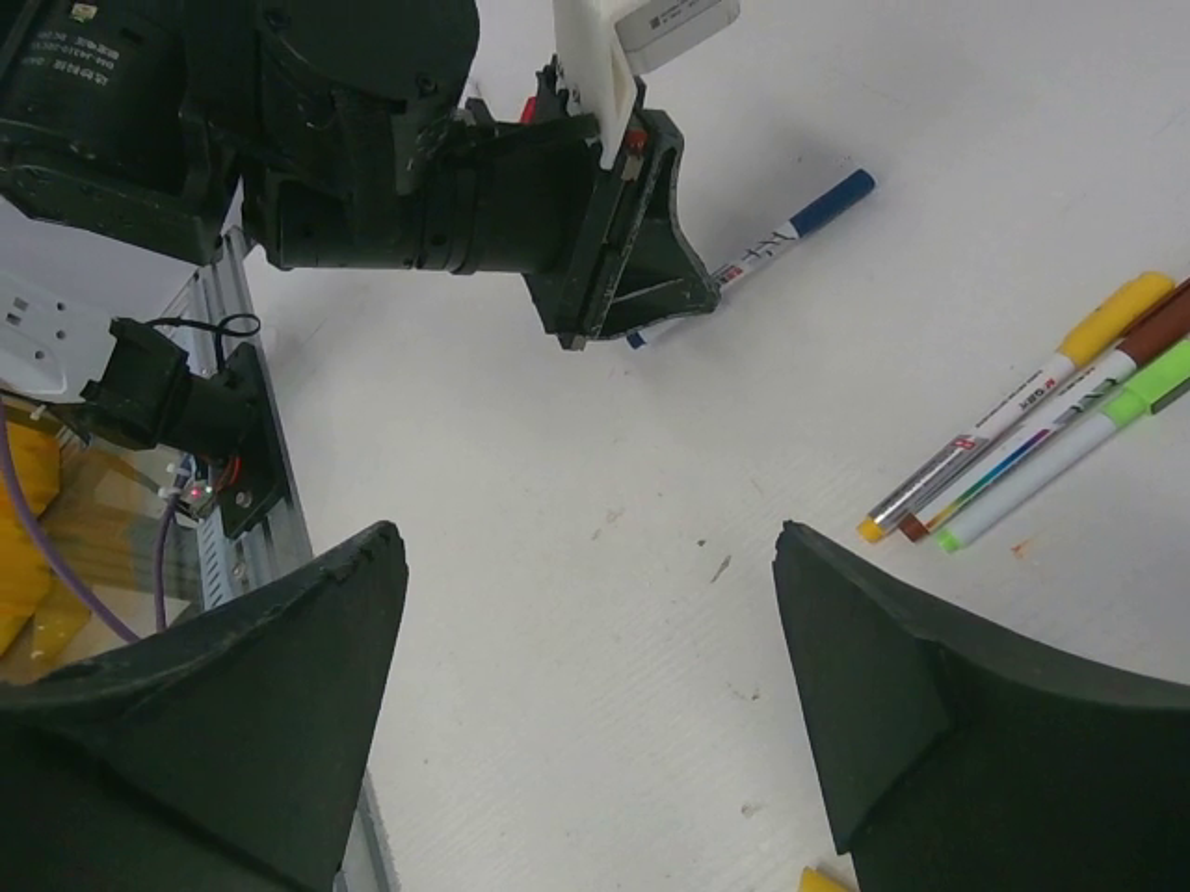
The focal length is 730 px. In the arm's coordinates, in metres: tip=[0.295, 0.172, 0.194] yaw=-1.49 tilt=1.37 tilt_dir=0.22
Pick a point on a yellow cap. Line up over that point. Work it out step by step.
Yellow cap: pixel (1150, 288)
Where the gripper would land: (845, 657)
Gap right in the picture ≈ 0.131 m
Gap up in the picture ≈ 0.117 m
Picture right, in the arm's axes = (cos(yaw), sin(yaw)) = (cos(-1.49), sin(-1.49)) = (0.081, -0.997)
Picture up, in the arm's axes = (-sin(yaw), cos(yaw)) = (0.997, 0.081)
Move = gap right × picture right + gap up × picture up = 0.131 × (0.081, -0.997) + 0.117 × (0.997, 0.081) = (0.127, -0.121) m
New position = tip + move = (0.295, 0.172) + (0.127, -0.121) = (0.422, 0.051) m
Distance to move = √(0.127² + (-0.121)²) = 0.175 m
Lined up already (within 0.02 m)? 0.175 ≥ 0.02, so no
